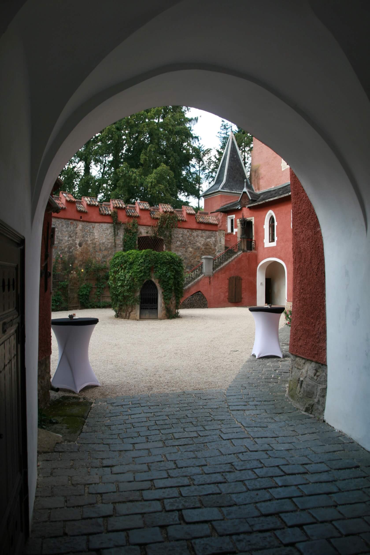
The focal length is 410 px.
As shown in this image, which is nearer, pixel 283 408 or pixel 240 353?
pixel 283 408

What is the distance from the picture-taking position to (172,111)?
2766 centimetres

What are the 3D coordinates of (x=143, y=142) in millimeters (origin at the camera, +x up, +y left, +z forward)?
(8814, 2703, 26562)

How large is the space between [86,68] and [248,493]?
2.92 metres

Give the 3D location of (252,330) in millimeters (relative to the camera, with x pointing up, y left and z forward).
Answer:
(-1518, -1932, 11539)

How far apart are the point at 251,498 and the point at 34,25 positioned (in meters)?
3.01

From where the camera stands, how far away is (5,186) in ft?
5.96

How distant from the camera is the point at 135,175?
80.1 feet

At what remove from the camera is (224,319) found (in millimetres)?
14523

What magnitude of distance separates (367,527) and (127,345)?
293 inches

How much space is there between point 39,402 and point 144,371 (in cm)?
240

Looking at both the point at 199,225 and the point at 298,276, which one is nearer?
the point at 298,276

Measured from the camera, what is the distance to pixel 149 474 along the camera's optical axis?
2965 mm

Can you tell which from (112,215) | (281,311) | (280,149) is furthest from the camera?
(112,215)

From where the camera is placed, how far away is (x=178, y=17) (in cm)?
254

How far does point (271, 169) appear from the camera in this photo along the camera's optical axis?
77.3ft

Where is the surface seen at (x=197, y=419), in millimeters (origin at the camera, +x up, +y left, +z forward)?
(-1459, -123, 4172)

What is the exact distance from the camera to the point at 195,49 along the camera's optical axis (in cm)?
300

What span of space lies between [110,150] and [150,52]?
80.2 ft

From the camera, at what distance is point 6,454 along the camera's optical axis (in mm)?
1770

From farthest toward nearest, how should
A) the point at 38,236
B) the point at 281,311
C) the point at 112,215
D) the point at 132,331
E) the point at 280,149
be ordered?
the point at 112,215 → the point at 132,331 → the point at 281,311 → the point at 280,149 → the point at 38,236

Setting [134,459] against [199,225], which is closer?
[134,459]

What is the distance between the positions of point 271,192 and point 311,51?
19433mm
